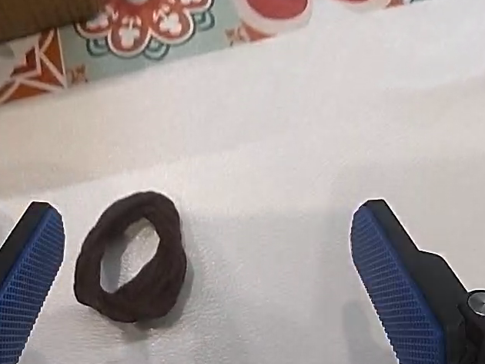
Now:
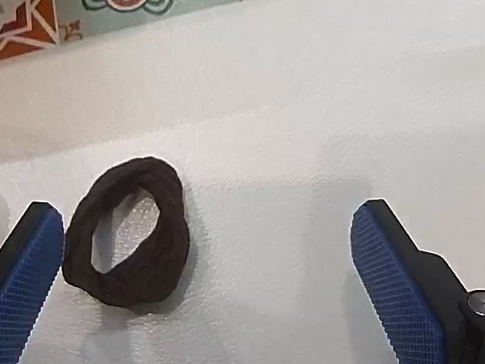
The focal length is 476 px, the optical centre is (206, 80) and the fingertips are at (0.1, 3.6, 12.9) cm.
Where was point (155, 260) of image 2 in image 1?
[156, 280]
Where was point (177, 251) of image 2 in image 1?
[175, 272]
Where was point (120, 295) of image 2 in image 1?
[125, 312]
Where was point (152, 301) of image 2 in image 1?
[154, 317]
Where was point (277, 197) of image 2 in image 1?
[270, 222]
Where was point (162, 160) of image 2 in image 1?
[162, 194]
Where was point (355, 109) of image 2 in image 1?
[339, 143]
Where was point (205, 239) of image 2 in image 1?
[201, 262]
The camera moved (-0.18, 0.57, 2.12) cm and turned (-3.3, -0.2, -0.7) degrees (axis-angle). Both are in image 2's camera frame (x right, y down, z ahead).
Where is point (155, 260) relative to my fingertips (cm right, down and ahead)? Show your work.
Match in image 1: (156, 280)
Lens distortion: too large to triangulate
Depth ~ 14.8 cm
Right of the camera ~ -1.7 cm
Down from the camera ~ 5.9 cm
From the fingertips = (right, down, depth) - fingertips = (-1.7, 5.9, 14.8) - (0.1, 3.6, 12.9) = (-1.8, 2.3, 1.9) cm
Between the fingers? no
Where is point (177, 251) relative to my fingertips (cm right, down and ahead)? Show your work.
Match in image 1: (175, 272)
Lens distortion: too large to triangulate
Depth ~ 14.9 cm
Right of the camera ~ -1.0 cm
Down from the camera ~ 5.6 cm
From the fingertips = (right, down, depth) - fingertips = (-1.0, 5.6, 14.9) - (0.1, 3.6, 12.9) = (-1.1, 2.0, 2.0) cm
Between the fingers? no
